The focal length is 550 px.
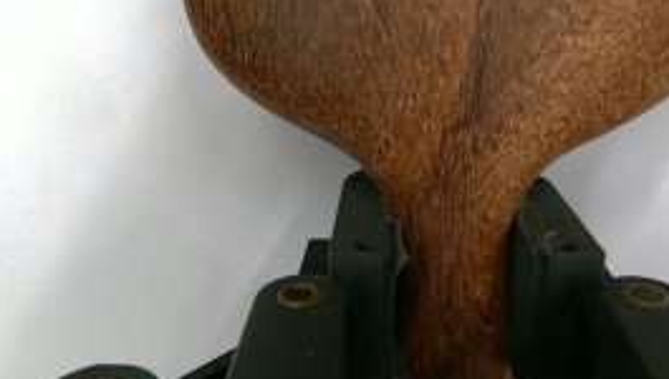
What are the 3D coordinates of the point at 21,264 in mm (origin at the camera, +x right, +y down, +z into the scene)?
(-63, 15, 120)

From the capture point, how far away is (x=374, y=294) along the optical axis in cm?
7.6

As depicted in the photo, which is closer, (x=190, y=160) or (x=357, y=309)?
(x=357, y=309)

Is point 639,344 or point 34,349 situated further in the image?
point 34,349

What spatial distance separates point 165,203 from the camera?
117 mm

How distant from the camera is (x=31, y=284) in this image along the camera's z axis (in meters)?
0.12

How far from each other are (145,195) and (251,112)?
0.03 metres

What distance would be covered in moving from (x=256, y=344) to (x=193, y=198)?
2.26 inches

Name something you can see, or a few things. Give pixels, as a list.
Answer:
- brush [455, 102]

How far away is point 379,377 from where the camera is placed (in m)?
0.08

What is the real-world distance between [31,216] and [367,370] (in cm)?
8.0

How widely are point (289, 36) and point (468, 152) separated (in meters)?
0.03

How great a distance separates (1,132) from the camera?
4.75 inches

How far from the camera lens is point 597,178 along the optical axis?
0.349 feet

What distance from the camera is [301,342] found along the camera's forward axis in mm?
64

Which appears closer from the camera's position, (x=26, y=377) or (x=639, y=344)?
(x=639, y=344)

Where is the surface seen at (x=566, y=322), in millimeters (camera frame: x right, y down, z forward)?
(33, 19, 73)

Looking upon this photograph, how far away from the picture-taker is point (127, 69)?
118mm
